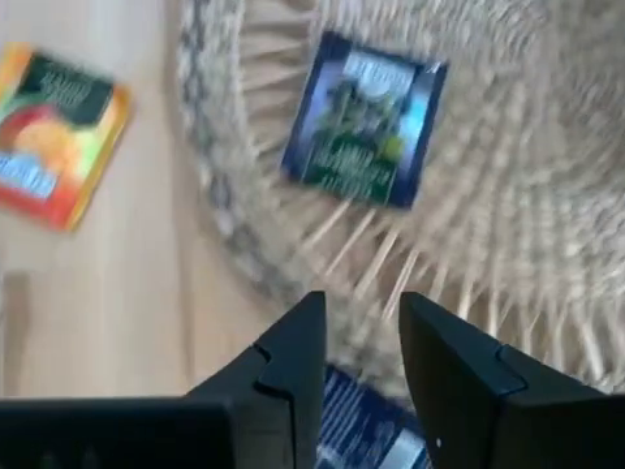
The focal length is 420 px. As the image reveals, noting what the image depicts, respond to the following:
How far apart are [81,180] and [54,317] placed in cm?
6.3

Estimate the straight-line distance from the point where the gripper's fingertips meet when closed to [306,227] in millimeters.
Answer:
94

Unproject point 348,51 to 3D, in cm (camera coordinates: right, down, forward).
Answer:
(1.7, -8.6, 20.1)

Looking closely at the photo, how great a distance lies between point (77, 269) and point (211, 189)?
0.230ft

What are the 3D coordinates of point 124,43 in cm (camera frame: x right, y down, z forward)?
(-9.1, -9.3, 21.1)

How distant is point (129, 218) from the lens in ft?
0.66

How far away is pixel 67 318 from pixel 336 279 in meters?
0.12

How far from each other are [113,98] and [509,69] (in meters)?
0.19

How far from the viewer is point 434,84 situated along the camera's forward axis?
0.657 feet

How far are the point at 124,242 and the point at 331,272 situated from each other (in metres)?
0.10

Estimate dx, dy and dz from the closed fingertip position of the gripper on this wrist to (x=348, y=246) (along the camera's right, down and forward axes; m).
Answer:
(0.002, -0.014, 0.089)

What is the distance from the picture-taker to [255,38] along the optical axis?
209 mm

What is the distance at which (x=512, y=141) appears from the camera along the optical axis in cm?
20.4

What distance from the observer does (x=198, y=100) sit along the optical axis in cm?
20.6

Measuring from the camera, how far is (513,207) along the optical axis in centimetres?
20.0

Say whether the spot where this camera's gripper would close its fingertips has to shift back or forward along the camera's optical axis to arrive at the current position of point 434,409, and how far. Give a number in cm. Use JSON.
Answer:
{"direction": "back", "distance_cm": 2.6}

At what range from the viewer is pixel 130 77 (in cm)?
20.9

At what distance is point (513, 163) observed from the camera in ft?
0.67

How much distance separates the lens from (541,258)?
0.644ft

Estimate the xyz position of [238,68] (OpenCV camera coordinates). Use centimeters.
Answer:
(-3.5, -8.0, 20.7)

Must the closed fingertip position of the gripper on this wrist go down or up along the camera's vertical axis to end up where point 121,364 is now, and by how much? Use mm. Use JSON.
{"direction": "down", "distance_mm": 38}

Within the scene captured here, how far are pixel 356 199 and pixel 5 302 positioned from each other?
6.44 inches
